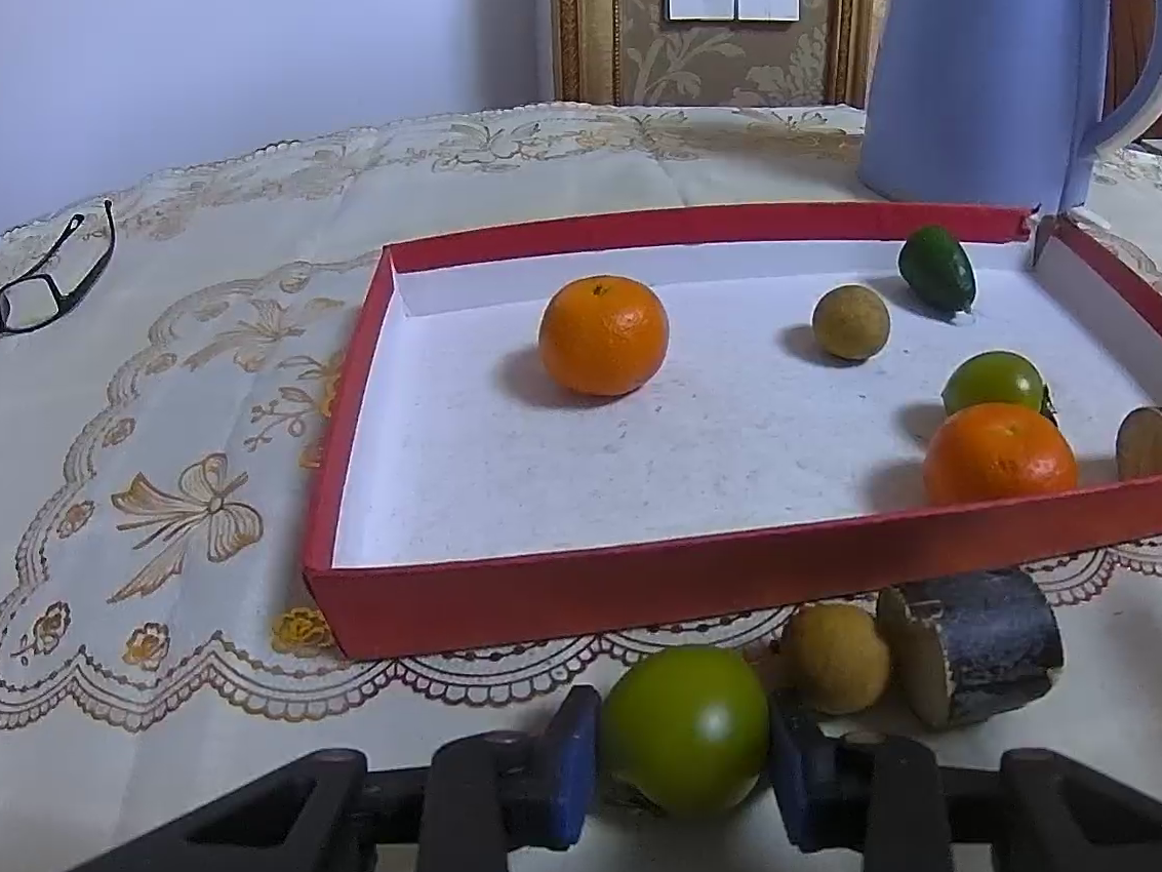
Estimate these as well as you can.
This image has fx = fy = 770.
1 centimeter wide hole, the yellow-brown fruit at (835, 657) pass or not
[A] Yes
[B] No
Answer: B
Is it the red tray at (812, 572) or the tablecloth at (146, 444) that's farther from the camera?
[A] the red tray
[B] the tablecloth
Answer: B
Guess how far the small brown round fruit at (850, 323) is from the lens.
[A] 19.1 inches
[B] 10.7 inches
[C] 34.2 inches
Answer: B
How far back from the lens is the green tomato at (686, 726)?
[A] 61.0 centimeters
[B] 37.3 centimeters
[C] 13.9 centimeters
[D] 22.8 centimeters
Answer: C
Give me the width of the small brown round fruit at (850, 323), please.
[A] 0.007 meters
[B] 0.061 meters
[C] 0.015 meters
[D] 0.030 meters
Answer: D
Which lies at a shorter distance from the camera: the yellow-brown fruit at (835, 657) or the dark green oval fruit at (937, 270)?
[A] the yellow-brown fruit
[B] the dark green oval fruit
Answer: A
